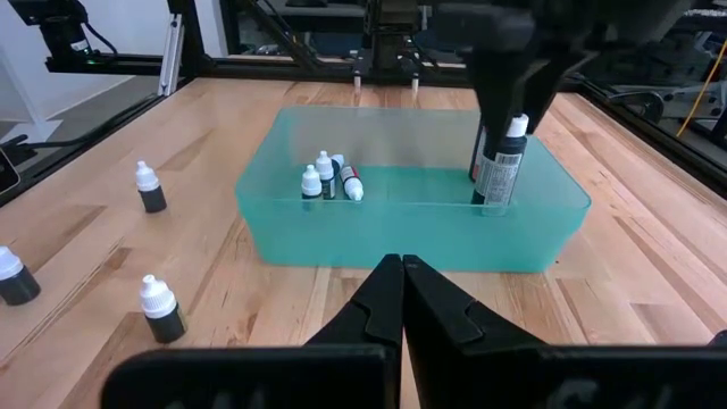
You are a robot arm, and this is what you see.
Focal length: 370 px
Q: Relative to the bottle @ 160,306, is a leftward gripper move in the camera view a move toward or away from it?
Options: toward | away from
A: toward
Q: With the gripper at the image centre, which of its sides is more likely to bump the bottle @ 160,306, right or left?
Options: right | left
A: left
